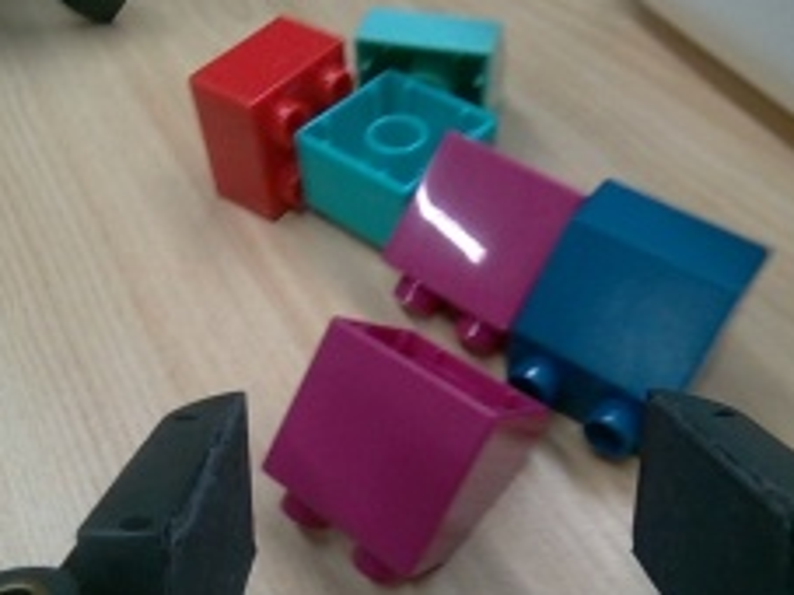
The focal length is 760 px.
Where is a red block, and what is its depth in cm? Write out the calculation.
Position in the image: (278, 78)
Edges: (223, 193), (297, 23)
Size in the image = sqrt((297 - 223)^2 + (193 - 23)^2) = 185 px
Real size ≈ 4.1 cm
Distance from the camera = focal length * real size / size in the image = 760 * 4.1 / 185 = 16.8 cm
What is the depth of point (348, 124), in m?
0.17
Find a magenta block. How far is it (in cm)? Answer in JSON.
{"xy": [407, 435], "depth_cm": 11.4}
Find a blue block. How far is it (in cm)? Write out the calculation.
Position in the image: (648, 271)
Edges: (564, 411), (684, 213)
Size in the image = sqrt((684 - 564)^2 + (411 - 213)^2) = 232 px
Real size ≈ 4.0 cm
Distance from the camera = focal length * real size / size in the image = 760 * 4.0 / 232 = 13.1 cm
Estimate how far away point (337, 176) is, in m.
0.16
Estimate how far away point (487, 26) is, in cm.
16.9
